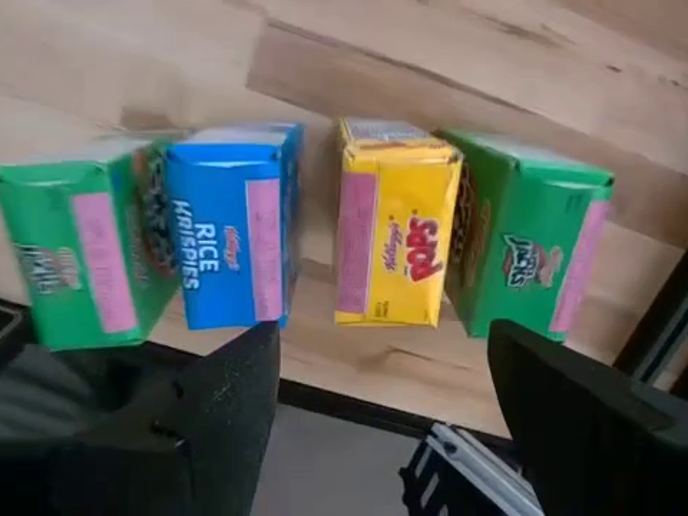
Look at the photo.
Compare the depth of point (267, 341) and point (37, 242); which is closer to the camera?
point (267, 341)
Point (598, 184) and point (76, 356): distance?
approximately 33.6cm
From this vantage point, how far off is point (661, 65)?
approximately 26.5cm
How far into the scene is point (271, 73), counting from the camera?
approximately 26.4cm
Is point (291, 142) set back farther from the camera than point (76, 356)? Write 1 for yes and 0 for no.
0
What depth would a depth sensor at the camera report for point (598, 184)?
approximately 16.6cm
